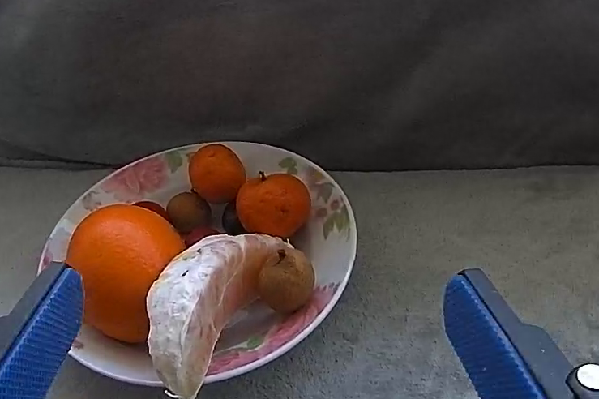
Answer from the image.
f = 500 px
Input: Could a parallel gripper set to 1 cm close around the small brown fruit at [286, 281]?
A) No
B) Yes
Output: A)
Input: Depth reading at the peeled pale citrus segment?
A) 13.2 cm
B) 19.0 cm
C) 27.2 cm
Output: B)
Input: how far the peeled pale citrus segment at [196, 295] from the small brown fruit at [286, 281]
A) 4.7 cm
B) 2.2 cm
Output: A)
